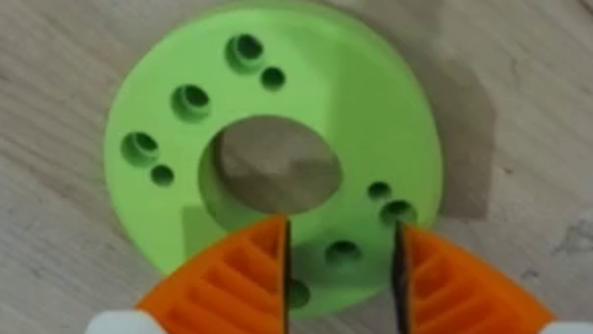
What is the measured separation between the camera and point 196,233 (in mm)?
202

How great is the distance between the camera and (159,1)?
0.20 meters

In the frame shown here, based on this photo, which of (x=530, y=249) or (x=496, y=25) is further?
(x=530, y=249)

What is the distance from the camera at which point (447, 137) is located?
203 mm

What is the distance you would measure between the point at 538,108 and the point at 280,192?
74 millimetres

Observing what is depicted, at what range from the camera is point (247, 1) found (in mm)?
193

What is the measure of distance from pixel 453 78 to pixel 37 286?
0.471 ft

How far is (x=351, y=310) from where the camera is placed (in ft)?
0.75

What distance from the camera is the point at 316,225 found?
19.7cm

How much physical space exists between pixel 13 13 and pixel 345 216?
103 mm

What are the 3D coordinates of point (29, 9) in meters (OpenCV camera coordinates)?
(-0.070, -0.041, 0.203)

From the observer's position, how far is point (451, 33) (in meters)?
0.19

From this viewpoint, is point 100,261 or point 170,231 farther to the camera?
point 100,261

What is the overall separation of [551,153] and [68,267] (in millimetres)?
148

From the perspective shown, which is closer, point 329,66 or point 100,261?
point 329,66

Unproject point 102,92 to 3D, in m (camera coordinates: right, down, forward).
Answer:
(-0.053, -0.020, 0.210)

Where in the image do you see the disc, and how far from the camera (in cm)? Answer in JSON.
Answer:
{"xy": [159, 88], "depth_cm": 19.2}

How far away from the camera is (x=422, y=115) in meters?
0.19
